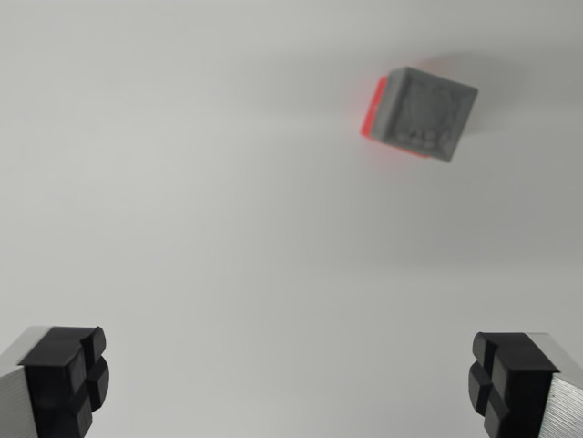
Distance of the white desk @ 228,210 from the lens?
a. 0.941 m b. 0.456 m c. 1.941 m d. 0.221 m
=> b. 0.456 m
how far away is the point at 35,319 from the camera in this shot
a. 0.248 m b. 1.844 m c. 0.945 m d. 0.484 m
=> d. 0.484 m
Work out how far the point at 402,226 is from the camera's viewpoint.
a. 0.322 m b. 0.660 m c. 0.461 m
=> c. 0.461 m
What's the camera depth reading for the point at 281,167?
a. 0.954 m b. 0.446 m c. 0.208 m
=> b. 0.446 m
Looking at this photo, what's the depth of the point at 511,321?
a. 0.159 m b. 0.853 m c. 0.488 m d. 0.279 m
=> c. 0.488 m
